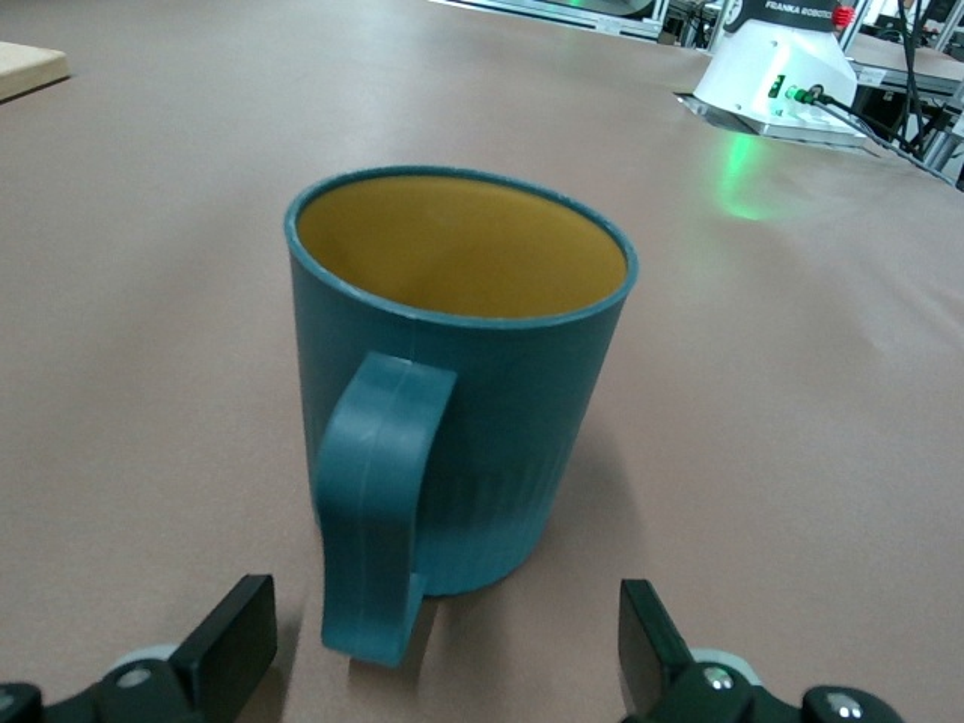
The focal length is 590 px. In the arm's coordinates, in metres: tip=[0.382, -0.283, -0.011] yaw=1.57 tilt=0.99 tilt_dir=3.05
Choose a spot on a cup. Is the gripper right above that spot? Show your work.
Cup: at (460, 294)
Spot straight below the gripper: (450, 588)
Error right in the picture ≈ -0.005 m
Error up in the picture ≈ 0.067 m
Picture right, in the arm's axes = (cos(yaw), sin(yaw)) = (cos(1.57), sin(1.57)) = (0.001, 1.000)
Picture up, in the arm's axes = (-sin(yaw), cos(yaw)) = (-1.000, 0.001)
Move = error right × picture right + error up × picture up = -0.005 × (0.001, 1.000) + 0.067 × (-1.000, 0.001) = (-0.067, -0.005) m
Goal = tip + move = (0.382, -0.283) + (-0.067, -0.005) = (0.315, -0.288) m
Length of the move = √((-0.067)² + (-0.005)²) = 0.067 m
Lined up (within 0.02 m)? 0.067 ≥ 0.02, so no
